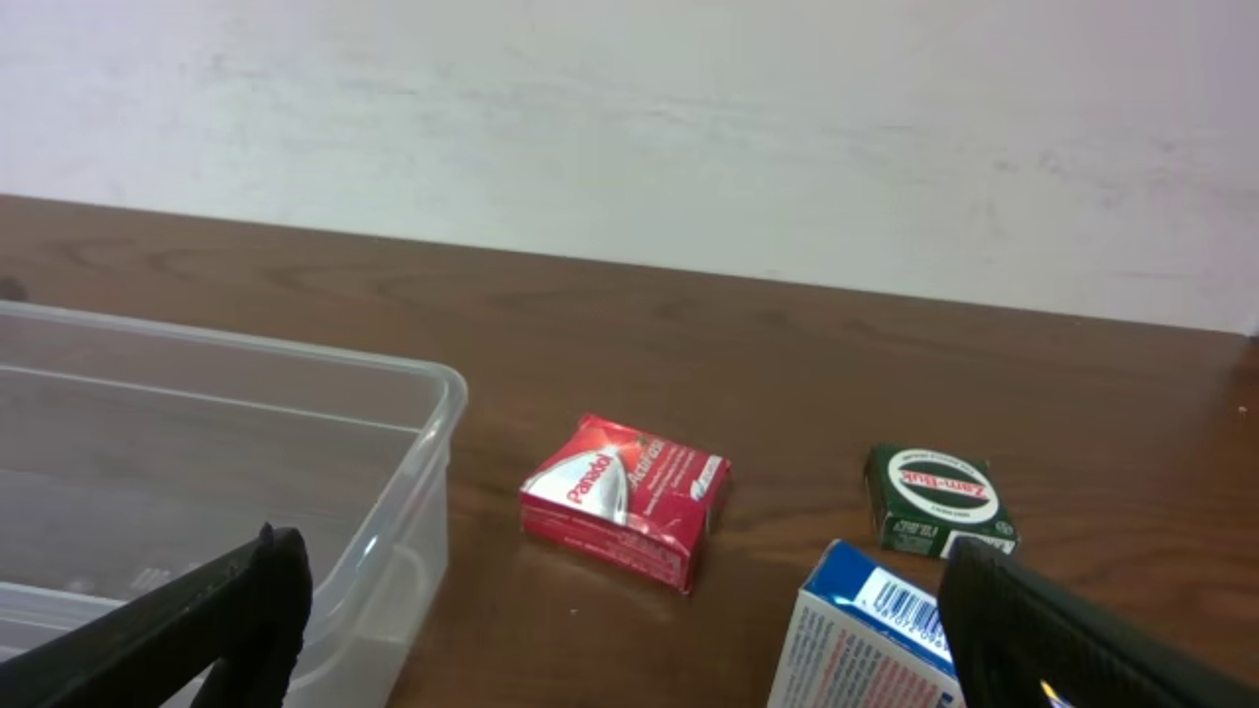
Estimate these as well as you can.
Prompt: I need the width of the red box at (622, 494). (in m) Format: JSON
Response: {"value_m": 0.085}

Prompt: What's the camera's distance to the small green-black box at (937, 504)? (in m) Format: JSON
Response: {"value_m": 0.320}

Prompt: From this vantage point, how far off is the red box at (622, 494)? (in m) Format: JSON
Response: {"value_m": 0.300}

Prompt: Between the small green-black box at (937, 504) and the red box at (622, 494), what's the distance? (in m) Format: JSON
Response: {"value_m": 0.160}

